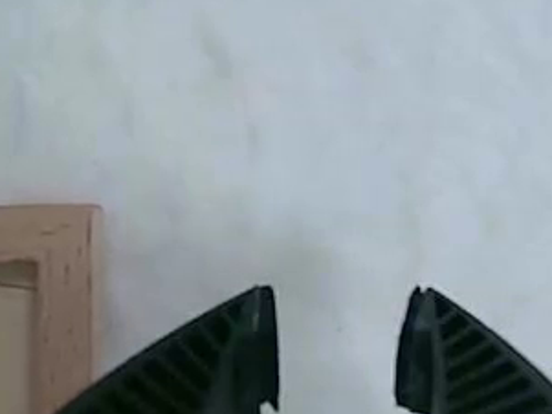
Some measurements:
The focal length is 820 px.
Depth of the point at [320, 218] from the viewer? Tell me briefly.
Approximately 15.1 cm.

Determine the additional camera distance of the point at [176, 283] over the point at [419, 385]. Tell me briefly.
Estimated 4.0 cm.

Tell me the distance between the camera and the point at [294, 211]. Tell me briefly.
15.2 cm from the camera.

Depth estimate for the point at [66, 35], please. Tell me briefly.
About 15.3 cm.

How far off is the point at [28, 284] from whoever took this picture? Tell me briefly.
Roughly 15.1 cm from the viewpoint.

